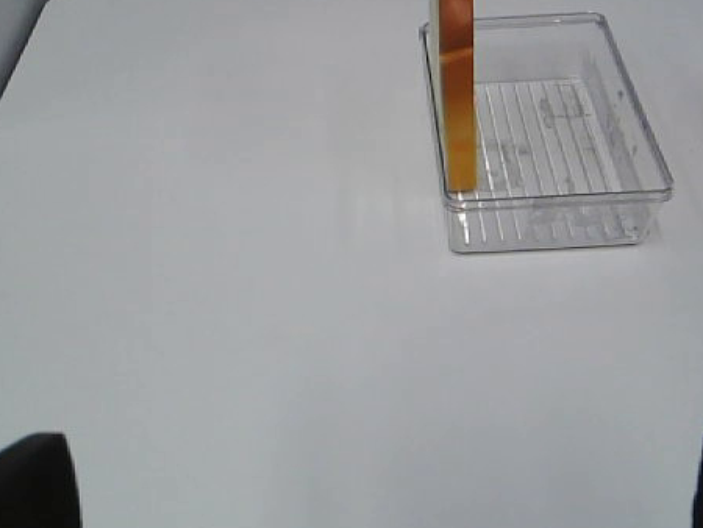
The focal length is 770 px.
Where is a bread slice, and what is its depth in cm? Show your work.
Position in the image: (449, 47)
Edges: (432, 67), (473, 66)
Apparent size = √((473 - 432)² + (67 - 66)²) = 41 px
Physical size ≈ 2.5 cm
Depth = focal length · physical size / apparent size = 770 · 2.5 / 41 = 47.0 cm
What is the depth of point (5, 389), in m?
0.421
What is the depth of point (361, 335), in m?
0.440
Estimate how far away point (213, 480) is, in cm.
38.4
